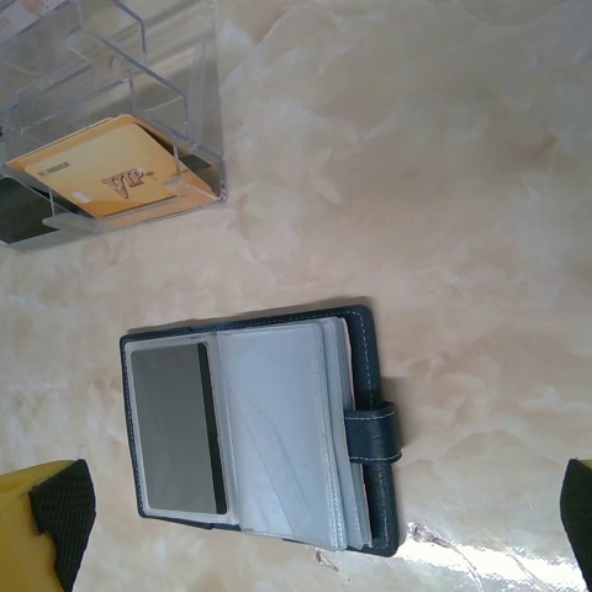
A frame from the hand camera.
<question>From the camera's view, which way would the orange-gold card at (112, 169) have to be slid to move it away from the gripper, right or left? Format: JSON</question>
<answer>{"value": "left"}</answer>
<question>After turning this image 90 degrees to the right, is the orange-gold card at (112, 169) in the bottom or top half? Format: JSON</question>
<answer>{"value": "top"}</answer>
